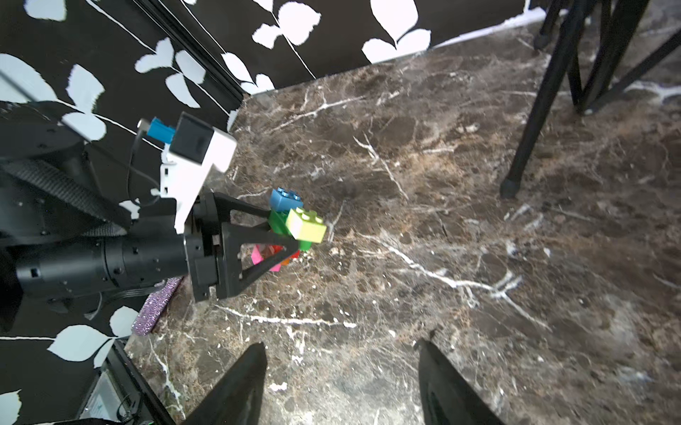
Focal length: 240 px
- How far does the surface at (575, 187) sit from the surface at (63, 186), in inches? Just the number.
= 17.5
- Tell me how far into the scene the surface at (239, 45) sits, measured from the camera. Report lengths in inches. Just the number.
= 24.3
- How long would a straight line from the surface at (101, 394) to the surface at (239, 45) be, in inches? Just the number.
= 32.7
- I need to know which is nearer the camera, the surface at (407, 387) or the surface at (63, 186).
= surface at (63, 186)
- For this image, determine the depth of the surface at (84, 307). Report lengths in inches. Just the number.
= 8.0
